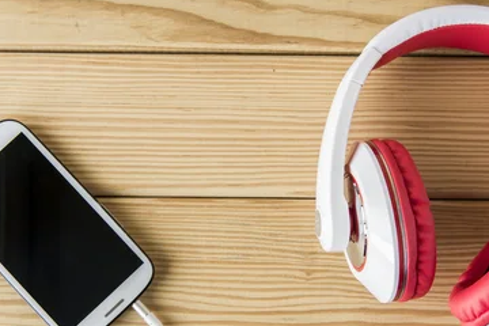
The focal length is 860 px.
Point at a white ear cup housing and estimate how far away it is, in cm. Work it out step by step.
Location: (372, 227)
Opposite edges: (360, 143), (383, 302)
Apparent size = √((383 − 360)² + (302 − 143)²) = 161 px
Actual size ≈ 9.0 cm
Distance from the camera = focal length × actual size / apparent size = 860 × 9.0 / 161 = 48.1 cm
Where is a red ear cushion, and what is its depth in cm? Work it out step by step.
Location: (419, 212)
Opposite edges: (397, 141), (429, 288)
Apparent size = √((429 − 397)² + (288 − 141)²) = 150 px
Actual size ≈ 8.4 cm
Distance from the camera = focal length × actual size / apparent size = 860 × 8.4 / 150 = 48.2 cm
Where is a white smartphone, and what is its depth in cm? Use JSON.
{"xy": [42, 232], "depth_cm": 54.2}
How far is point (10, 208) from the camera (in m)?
0.541
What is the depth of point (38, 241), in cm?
54.2
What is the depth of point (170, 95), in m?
0.552
